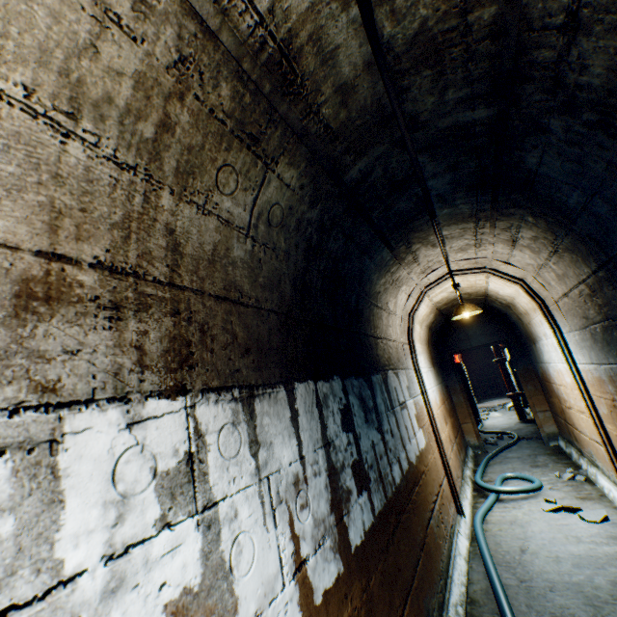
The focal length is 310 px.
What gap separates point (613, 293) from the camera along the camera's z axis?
2.05 m

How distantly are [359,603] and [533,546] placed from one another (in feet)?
9.32

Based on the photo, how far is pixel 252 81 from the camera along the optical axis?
1.11 meters

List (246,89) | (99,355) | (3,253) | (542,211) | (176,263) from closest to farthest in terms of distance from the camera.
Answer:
1. (3,253)
2. (99,355)
3. (176,263)
4. (246,89)
5. (542,211)

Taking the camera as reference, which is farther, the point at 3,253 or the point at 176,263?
the point at 176,263

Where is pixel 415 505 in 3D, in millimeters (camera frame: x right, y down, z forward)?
(866, 1589, 2486)

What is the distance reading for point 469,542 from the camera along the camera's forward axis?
337cm

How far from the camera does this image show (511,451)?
6.26 m

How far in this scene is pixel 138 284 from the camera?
900mm

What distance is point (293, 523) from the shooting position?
1.17 meters

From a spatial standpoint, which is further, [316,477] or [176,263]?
[316,477]

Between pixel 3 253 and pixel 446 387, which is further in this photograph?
pixel 446 387

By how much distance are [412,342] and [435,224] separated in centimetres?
216

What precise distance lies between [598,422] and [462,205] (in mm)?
2820

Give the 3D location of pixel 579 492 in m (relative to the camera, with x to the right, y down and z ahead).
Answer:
(3.49, 2.36, 3.97)

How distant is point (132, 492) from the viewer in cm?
73

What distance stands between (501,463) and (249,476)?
21.0ft

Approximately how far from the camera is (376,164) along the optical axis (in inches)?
71.7

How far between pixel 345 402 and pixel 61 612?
153 centimetres

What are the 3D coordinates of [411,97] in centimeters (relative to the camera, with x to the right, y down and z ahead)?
(49, -100, 146)

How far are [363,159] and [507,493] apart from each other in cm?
476

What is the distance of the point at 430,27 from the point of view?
1168mm

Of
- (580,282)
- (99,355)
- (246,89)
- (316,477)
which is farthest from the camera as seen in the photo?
(580,282)
